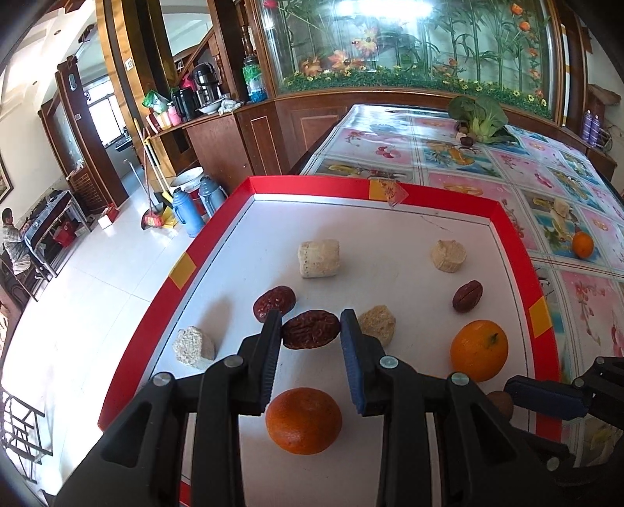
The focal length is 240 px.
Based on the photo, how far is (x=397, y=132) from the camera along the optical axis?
379 millimetres

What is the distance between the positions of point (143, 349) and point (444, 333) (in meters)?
0.188

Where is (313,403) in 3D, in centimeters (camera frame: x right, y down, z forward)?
(0.2, 5.9, 8.4)

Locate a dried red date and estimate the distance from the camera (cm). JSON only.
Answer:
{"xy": [311, 330], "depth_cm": 11.5}

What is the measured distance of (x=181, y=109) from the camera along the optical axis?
1.111 meters

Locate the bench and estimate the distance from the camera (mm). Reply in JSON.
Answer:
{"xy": [487, 164], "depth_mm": 272}

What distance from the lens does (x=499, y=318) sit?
0.394 ft

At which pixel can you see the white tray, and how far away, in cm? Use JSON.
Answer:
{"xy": [429, 234], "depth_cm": 18.3}

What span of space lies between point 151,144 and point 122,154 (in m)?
2.314

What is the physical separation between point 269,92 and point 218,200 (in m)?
0.733

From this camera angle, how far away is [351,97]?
1023 millimetres

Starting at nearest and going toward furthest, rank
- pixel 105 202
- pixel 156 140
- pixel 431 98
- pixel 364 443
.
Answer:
pixel 364 443, pixel 431 98, pixel 156 140, pixel 105 202

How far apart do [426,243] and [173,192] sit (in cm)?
160.3

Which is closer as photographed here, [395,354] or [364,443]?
[364,443]

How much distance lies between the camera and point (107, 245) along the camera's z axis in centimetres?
176.7

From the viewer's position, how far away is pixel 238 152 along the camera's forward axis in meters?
1.277

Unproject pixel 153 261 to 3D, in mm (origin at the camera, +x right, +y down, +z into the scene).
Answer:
(-1089, 34, 1428)

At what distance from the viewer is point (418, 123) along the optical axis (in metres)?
0.415

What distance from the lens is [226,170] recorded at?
1402 millimetres

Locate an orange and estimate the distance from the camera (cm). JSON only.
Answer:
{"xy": [303, 420], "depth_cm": 7.8}

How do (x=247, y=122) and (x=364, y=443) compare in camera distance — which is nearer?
(x=364, y=443)
